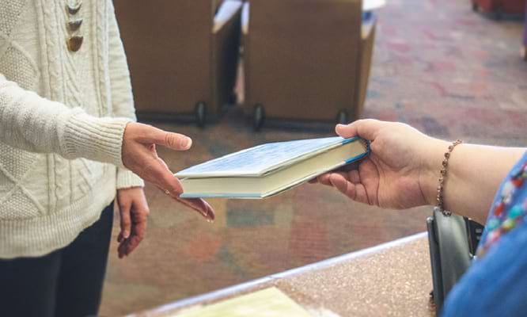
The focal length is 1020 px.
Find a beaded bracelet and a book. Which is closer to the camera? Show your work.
Beaded bracelet: at (442, 180), depth ≈ 104.7 cm
Book: at (270, 168), depth ≈ 93.2 cm
Comparison: 93.2 < 104.7
Answer: book
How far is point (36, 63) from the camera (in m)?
1.124
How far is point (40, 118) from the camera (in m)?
1.049
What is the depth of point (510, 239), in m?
0.693
